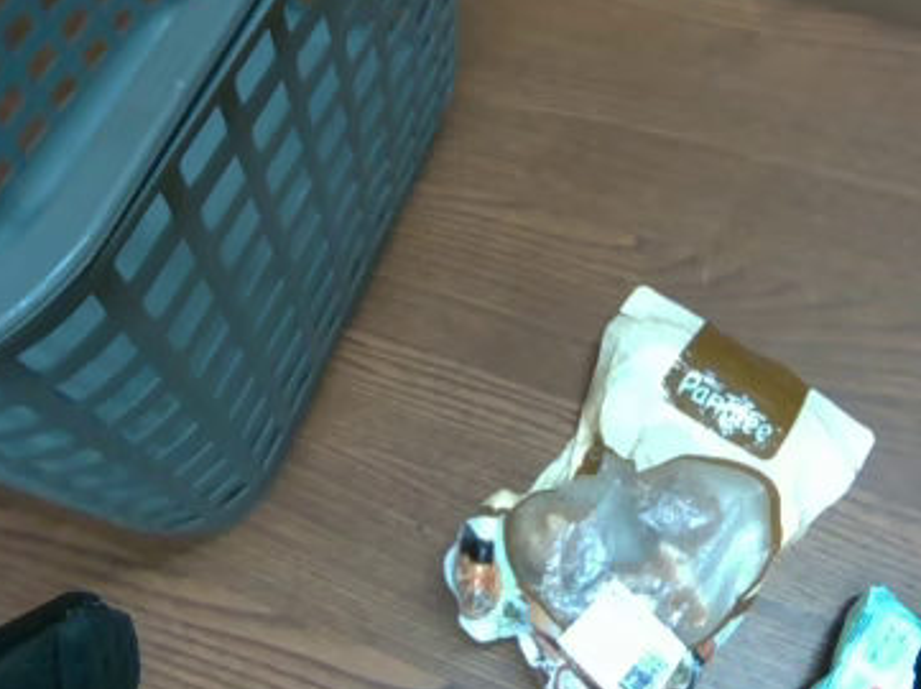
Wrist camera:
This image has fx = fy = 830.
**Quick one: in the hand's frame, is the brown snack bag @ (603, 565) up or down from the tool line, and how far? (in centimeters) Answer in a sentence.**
The up/down offset of the brown snack bag @ (603, 565) from the tool axis, in the end effector's frame, is 18.9 cm down.

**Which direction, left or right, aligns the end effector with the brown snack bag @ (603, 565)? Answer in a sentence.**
Relative to the end effector, the brown snack bag falls on the right.

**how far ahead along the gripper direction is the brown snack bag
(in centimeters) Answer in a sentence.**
In the gripper's forward direction, the gap from the tips to the brown snack bag measures 23.3 cm.

